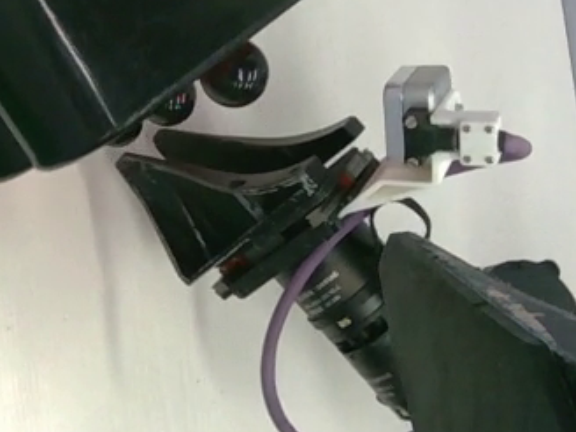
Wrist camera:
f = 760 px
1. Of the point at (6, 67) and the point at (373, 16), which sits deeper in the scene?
the point at (373, 16)
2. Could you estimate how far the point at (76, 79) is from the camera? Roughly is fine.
around 0.26 m
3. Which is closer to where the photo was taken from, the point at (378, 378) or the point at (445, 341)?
the point at (445, 341)
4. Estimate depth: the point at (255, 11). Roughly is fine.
around 0.30 m
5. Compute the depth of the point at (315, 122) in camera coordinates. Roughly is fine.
around 0.56 m
